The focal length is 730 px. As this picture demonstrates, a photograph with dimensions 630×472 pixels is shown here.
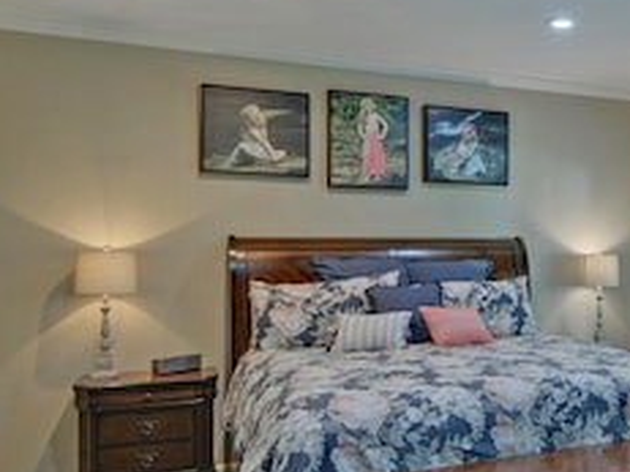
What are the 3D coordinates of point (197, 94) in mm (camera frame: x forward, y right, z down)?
(4939, -638, -855)

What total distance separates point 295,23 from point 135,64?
1.06m

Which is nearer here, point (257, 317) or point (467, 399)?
point (467, 399)

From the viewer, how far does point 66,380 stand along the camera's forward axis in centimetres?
475

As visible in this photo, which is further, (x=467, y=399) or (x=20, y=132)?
(x=20, y=132)

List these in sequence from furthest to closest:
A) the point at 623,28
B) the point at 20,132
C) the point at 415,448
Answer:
the point at 20,132 > the point at 623,28 > the point at 415,448

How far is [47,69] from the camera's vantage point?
4.80 m

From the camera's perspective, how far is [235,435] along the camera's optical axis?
14.0 feet

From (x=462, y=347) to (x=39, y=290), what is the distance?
244cm

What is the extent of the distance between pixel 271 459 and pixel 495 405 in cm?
86

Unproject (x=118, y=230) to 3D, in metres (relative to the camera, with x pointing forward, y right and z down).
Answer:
(4.85, -1.08, -0.01)

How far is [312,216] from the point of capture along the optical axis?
5039mm

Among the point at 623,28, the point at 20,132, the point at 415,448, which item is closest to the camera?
the point at 415,448

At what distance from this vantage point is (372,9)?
405cm

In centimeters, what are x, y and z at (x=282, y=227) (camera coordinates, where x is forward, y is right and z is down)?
(500, -15, -4)

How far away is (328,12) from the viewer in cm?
416

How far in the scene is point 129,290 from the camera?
453cm

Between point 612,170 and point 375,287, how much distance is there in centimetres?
235

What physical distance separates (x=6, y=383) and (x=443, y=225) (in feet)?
9.12

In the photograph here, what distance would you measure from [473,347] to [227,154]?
6.60 ft

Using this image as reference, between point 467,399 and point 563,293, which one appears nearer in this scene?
point 467,399

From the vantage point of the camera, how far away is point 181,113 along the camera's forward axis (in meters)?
4.93

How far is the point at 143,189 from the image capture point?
16.0ft
